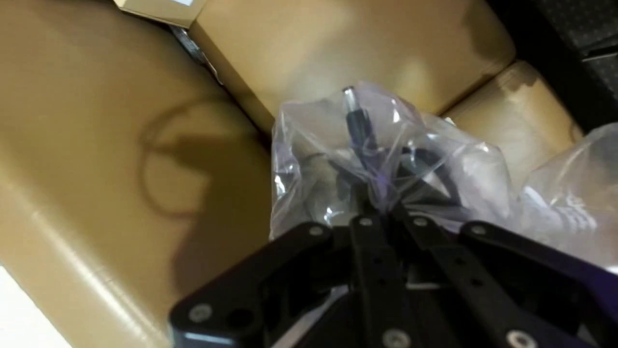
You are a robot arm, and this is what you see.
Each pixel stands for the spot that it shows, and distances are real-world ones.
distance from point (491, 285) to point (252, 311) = 0.060 metres
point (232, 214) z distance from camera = 0.614 metres
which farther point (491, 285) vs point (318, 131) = point (318, 131)
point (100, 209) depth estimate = 0.448 metres
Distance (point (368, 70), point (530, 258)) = 0.650 metres
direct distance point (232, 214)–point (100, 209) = 0.212 metres
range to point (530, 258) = 0.106 metres
